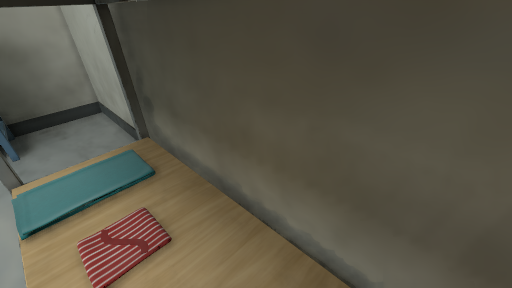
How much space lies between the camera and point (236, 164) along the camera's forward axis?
80.7 cm

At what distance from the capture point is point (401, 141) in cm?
39.3

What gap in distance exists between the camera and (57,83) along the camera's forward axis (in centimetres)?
180.5

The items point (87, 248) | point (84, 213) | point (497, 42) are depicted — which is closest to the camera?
point (497, 42)

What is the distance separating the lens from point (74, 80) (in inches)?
73.73

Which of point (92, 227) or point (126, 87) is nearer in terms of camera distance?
point (92, 227)

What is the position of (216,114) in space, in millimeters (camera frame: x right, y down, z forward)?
(-130, -97, 770)

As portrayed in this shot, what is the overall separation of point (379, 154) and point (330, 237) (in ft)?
0.963

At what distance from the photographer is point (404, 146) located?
39.3 centimetres

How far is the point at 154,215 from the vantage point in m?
0.773

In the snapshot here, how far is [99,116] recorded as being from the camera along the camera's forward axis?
2.003m

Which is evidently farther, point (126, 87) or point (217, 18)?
point (126, 87)

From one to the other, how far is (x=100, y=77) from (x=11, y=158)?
721 mm

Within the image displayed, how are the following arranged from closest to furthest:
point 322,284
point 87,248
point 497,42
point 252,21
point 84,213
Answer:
point 497,42, point 252,21, point 322,284, point 87,248, point 84,213

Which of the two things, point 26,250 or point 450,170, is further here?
point 26,250

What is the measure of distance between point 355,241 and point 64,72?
2265mm

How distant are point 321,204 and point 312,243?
6.46 inches

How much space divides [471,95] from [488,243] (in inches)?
9.30

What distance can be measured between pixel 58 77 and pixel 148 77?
129.2cm

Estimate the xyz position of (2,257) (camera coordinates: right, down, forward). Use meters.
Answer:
(-0.953, 0.427, 0.883)

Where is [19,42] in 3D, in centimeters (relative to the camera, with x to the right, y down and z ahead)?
(-160.4, -68.8, 159.2)

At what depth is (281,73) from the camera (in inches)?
20.23

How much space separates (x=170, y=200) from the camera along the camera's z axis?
32.68 inches
